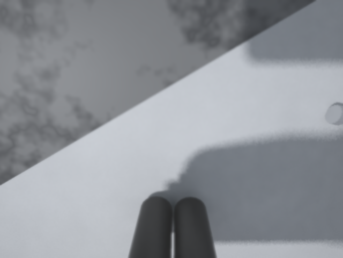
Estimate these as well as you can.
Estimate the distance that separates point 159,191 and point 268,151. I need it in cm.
~4.8 centimetres
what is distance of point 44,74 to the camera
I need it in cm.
~7.5 centimetres
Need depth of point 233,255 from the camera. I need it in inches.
~4.1 inches
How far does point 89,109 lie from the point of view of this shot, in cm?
~7.9 centimetres
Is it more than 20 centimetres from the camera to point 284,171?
No
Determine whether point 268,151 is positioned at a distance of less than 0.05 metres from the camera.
No
